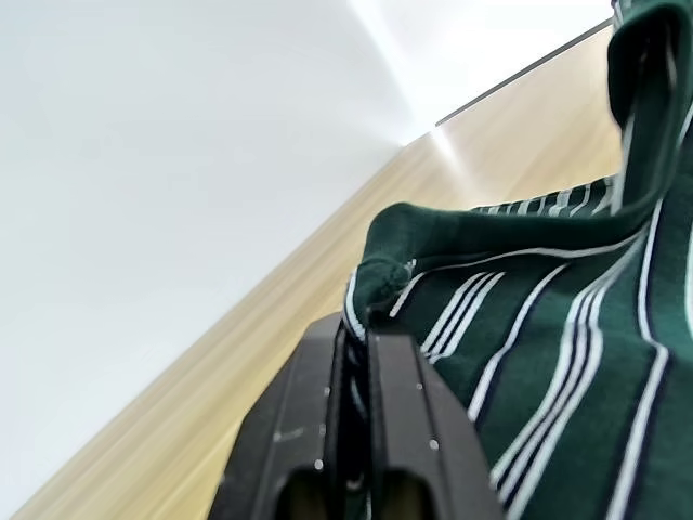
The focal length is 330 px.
The depth of the spot at (247, 66) is 63.1 centimeters.
The spot at (131, 183) appears at a camera distance of 53.5 centimeters.
Looking through the camera, the spot at (315, 140) is about 71.1 centimeters away.
Relative to the camera, the spot at (248, 257) sits at a depth of 64.1 centimeters.
As the crow flies, the spot at (247, 66) to the spot at (131, 183) is 31.3 centimeters.
